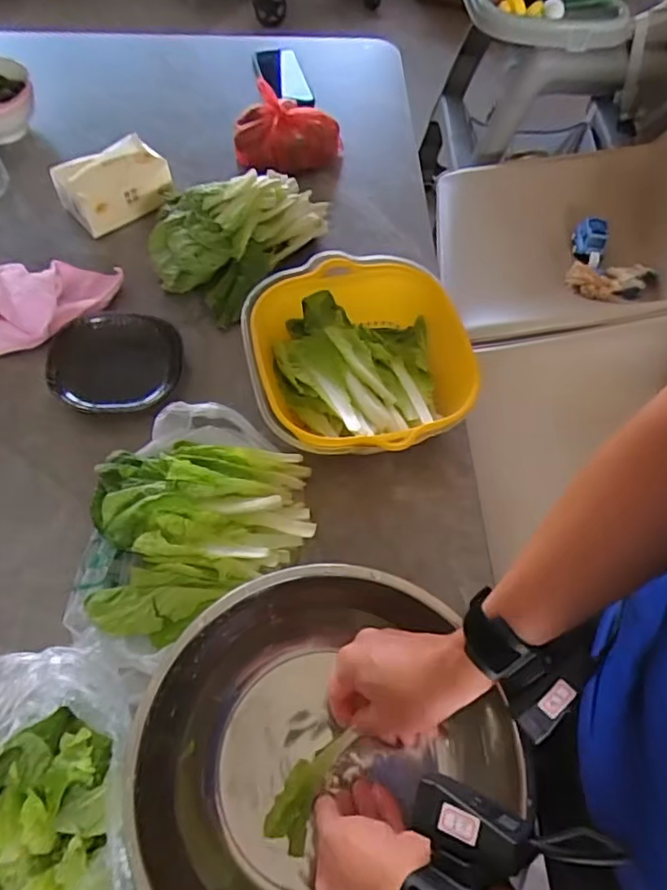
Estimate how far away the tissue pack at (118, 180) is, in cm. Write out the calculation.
Opposite edges: (62, 205), (167, 161)
Real span ~ 15.2 cm
Span in the image = sqrt((167 - 62)**2 + (205 - 161)**2) = 114 px
Focal length ~ 600 px
Distance = focal length * real span / span in the image = 600 * 15.2 / 114 = 80.0 cm
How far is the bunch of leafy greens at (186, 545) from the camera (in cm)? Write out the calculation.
Opposite edges: (93, 523), (315, 523)
Real span ~ 21.8 cm
Span in the image = 315 - 93 = 222 px
Distance = focal length * real span / span in the image = 600 * 21.8 / 222 = 58.9 cm
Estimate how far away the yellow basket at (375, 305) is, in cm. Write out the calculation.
Opposite edges: (246, 353), (473, 353)
Real span ~ 25.2 cm
Span in the image = 473 - 246 = 227 px
Distance = focal length * real span / span in the image = 600 * 25.2 / 227 = 66.6 cm
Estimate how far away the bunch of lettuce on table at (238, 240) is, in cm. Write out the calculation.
Opposite edges: (285, 174), (168, 293)
Real span ~ 21.3 cm
Span in the image = sqrt((285 - 168)**2 + (293 - 174)**2) = 167 px
Distance = focal length * real span / span in the image = 600 * 21.3 / 167 = 76.5 cm
